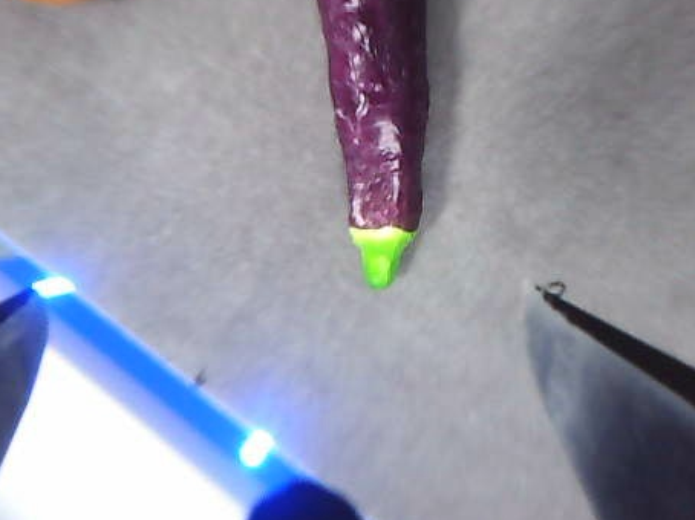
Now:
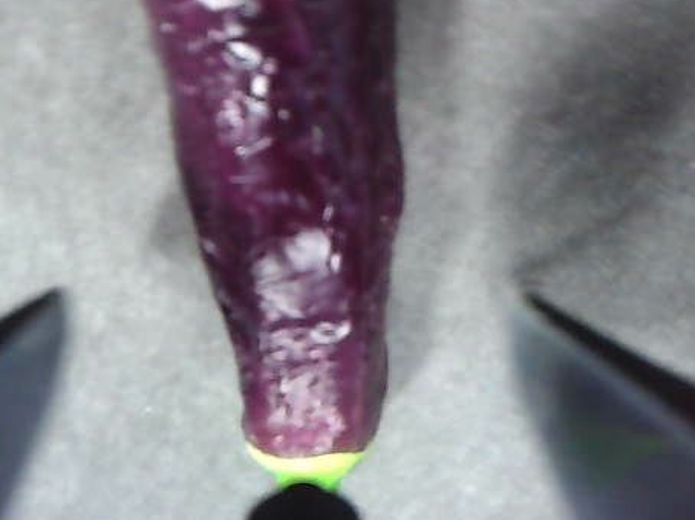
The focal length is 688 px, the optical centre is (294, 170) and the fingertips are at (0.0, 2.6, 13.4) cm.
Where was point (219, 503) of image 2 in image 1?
[330, 298]
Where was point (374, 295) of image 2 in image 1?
[412, 139]
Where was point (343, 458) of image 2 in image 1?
[397, 234]
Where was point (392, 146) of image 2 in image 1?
[423, 78]
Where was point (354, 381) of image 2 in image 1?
[402, 187]
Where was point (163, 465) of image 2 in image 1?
[300, 275]
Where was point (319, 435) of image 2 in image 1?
[384, 215]
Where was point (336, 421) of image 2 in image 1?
[392, 208]
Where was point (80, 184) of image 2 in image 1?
[271, 116]
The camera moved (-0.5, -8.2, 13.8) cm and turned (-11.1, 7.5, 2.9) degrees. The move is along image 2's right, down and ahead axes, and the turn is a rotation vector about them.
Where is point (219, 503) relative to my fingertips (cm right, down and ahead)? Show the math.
Match in image 1: (330, 298)
Lens distortion: small
Without the rotation = (330, 298) rotated by (11.1, -7.5, -2.9) degrees = (243, 164)
Disparity in y = 164 - 503 = -339 px
Pixels from centre = 164 - 170 = -6 px
Depth = (focal length · move down - pixels from centre · move ahead) / disparity = (688 · (-8.2) - (-6) · 13.8) / (-339) = (-5641.6 - (-82.8)) / (-339) = -5558.8 / (-339) = 16.4 cm
Right of the camera = (x - centre x) · depth / focal length = (219 - 294) · 16.4 / 688 = -1.8 cm
Down from the camera = (y - centre y) · depth / focal length = (503 - 170) · 16.4 / 688 = 7.9 cm
From the fingertips = (right, down, depth) - fingertips = (-1.8, 7.9, 16.4) - (0.0, 2.6, 13.4) = (-1.8, 5.3, 3.0) cm
Between the fingers? no
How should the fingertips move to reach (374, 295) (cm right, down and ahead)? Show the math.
Match in image 1: (412, 139)
Lens distortion: small
Without the rotation = (412, 139) rotated by (11.1, -7.5, -2.9) degrees = (317, 0)
Disparity in y = 0 - 295 = -295 px
Pixels from centre = 0 - 170 = -170 px
Depth = (focal length · move down - pixels from centre · move ahead) / disparity = (688 · (-8.2) - (-170) · 13.8) / (-295) = (-5641.6 - (-2346)) / (-295) = -3295.6 / (-295) = 11.2 cm
Right of the camera = (x - centre x) · depth / focal length = (374 - 294) · 11.2 / 688 = 1.3 cm
Down from the camera = (y - centre y) · depth / focal length = (295 - 170) · 11.2 / 688 = 2.0 cm
From the fingertips = (right, down, depth) - fingertips = (1.3, 2.0, 11.2) - (0.0, 2.6, 13.4) = (1.3, -0.6, -2.2) cm
Between the fingers? maybe
